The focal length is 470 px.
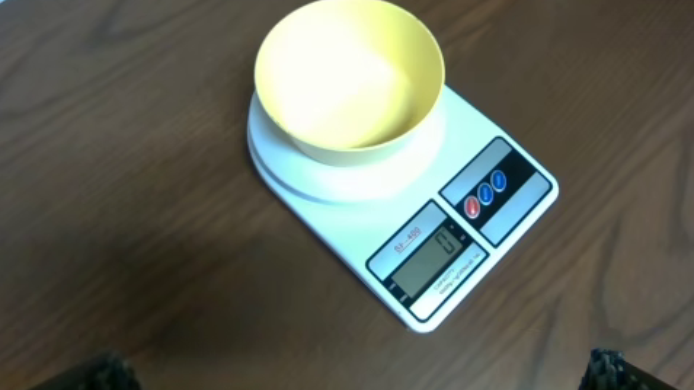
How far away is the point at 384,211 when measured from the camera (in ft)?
1.062

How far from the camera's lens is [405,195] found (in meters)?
0.328

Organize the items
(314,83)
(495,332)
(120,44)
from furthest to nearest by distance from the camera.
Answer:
(120,44)
(314,83)
(495,332)

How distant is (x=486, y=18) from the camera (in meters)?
0.423

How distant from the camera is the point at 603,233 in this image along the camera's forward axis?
0.336m

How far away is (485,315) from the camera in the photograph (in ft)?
1.030

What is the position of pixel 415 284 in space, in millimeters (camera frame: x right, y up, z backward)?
(45, -59, -307)

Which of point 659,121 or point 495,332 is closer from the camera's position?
point 495,332

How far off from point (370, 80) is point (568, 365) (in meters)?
0.235

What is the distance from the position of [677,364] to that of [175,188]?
14.65 inches

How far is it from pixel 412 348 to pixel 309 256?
95 mm

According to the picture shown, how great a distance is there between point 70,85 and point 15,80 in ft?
0.160

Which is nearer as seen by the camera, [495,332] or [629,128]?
[495,332]

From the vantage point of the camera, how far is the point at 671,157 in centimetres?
36.0

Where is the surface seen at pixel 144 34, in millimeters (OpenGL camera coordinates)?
(-178, 141, -428)

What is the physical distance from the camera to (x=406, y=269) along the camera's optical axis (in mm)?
310

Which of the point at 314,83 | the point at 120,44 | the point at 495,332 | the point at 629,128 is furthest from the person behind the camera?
the point at 120,44

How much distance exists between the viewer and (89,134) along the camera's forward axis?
38.6 centimetres

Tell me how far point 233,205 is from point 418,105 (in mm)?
153

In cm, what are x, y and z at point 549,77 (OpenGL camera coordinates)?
(17.0, 9.8, -39.4)

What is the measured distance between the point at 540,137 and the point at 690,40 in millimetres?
178

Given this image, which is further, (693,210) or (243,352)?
(693,210)

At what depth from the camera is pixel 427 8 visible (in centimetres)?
43.0
